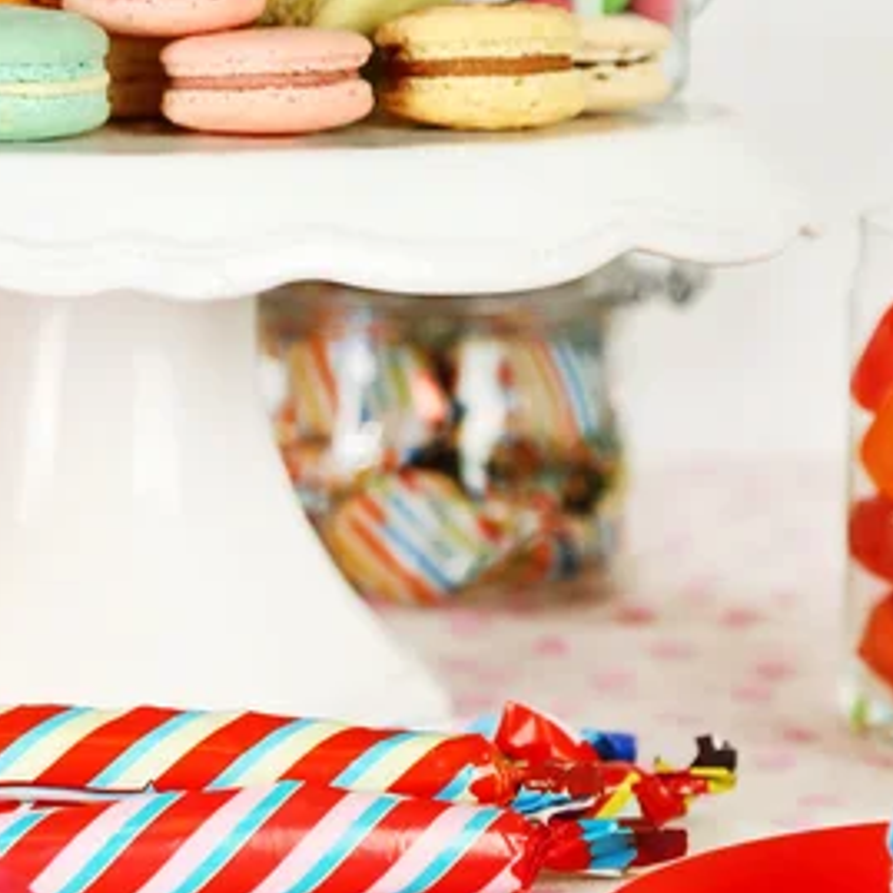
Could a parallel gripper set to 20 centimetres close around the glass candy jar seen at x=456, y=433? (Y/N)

Y

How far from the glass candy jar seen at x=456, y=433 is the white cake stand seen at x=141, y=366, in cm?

16.1 centimetres

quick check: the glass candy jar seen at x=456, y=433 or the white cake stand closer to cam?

the white cake stand

